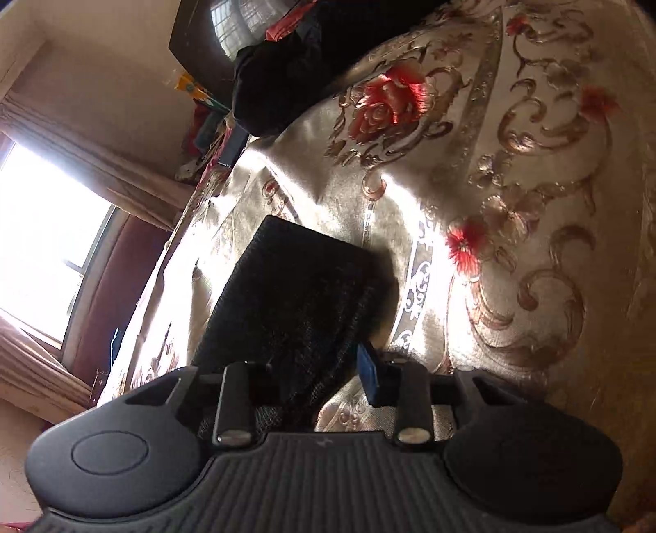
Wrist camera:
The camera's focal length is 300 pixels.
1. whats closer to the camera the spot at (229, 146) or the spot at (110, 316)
spot at (229, 146)
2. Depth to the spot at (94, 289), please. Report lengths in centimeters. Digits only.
184.4
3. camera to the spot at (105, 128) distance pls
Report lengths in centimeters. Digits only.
157.6
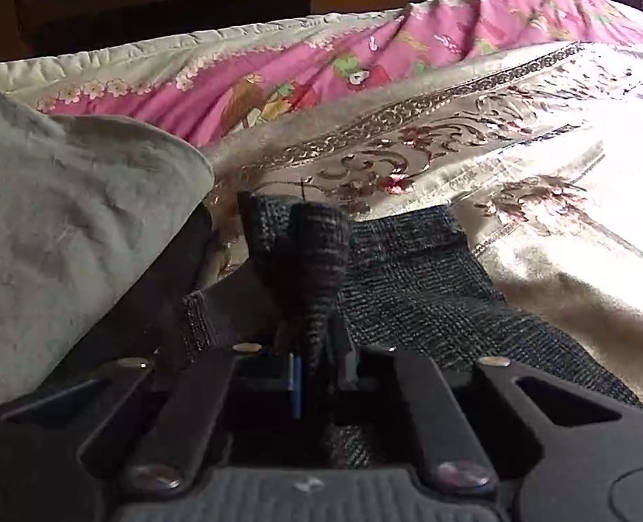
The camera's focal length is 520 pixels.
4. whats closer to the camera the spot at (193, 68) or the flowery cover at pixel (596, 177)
flowery cover at pixel (596, 177)
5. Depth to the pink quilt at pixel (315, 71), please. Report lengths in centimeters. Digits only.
51.8
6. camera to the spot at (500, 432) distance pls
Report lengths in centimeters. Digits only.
7.6
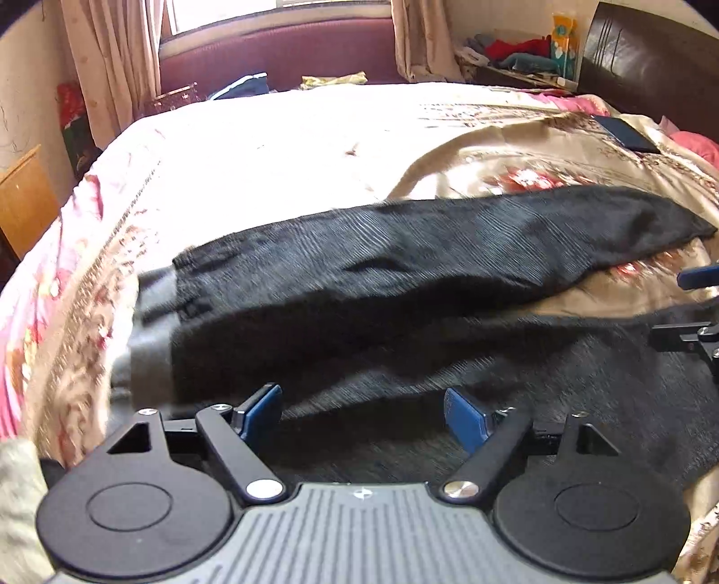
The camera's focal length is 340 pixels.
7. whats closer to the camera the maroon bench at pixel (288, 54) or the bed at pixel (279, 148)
bed
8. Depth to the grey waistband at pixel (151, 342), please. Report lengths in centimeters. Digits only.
21.9
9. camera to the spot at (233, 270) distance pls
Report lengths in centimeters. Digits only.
28.9
